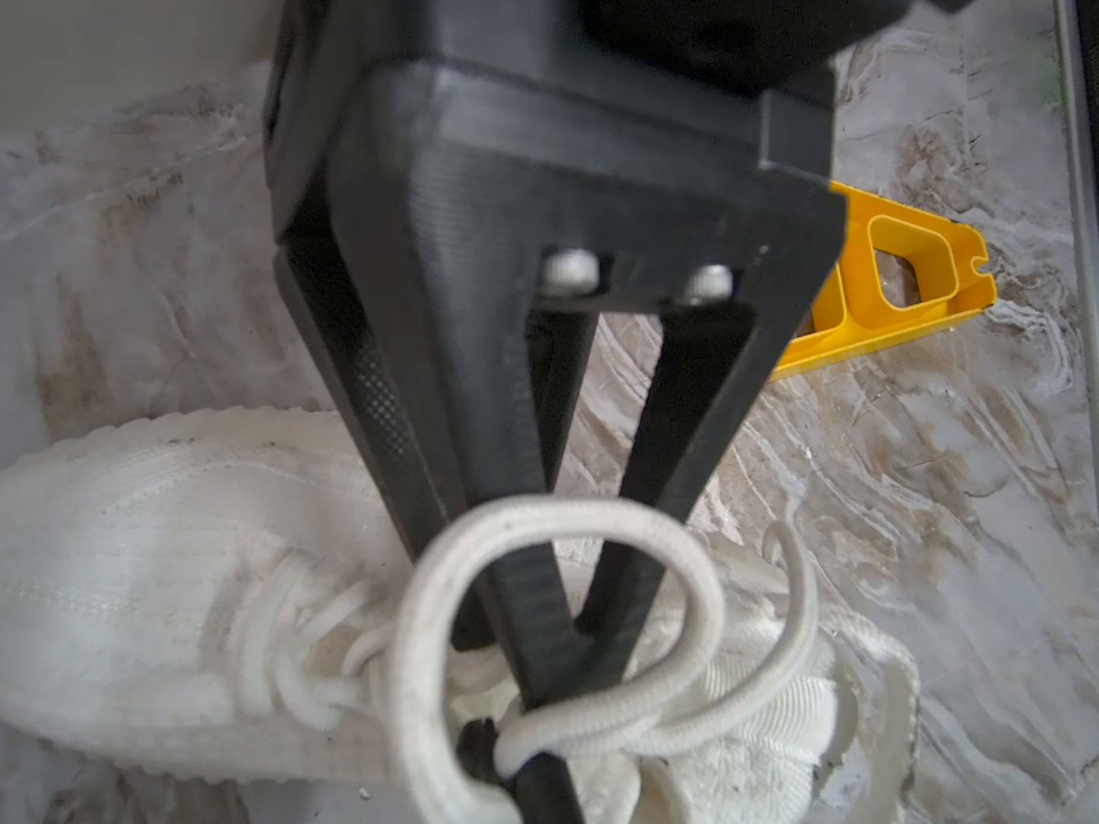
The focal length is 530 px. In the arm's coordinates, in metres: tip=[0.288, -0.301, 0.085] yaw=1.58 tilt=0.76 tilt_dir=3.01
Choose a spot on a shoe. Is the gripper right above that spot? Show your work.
Shoe: at (160, 596)
Going straight down, the gripper lands at: (477, 690)
Offset right in the picture ≈ -0.074 m
Offset up in the picture ≈ 0.025 m
Picture right, in the arm's axes = (cos(yaw), sin(yaw)) = (cos(1.58), sin(1.58)) = (-0.009, 1.000)
Picture up, in the arm's axes = (-sin(yaw), cos(yaw)) = (-1.000, -0.009)
Move = offset right · picture right + offset up · picture up = -0.074 · (-0.009, 1.000) + 0.025 · (-1.000, -0.009) = (-0.024, -0.074) m
New position = tip + move = (0.288, -0.301) + (-0.024, -0.074) = (0.264, -0.375) m
Length of the move = √((-0.024)² + (-0.074)²) = 0.078 m
Lined up (within 0.02 m)? 0.078 ≥ 0.02, so no
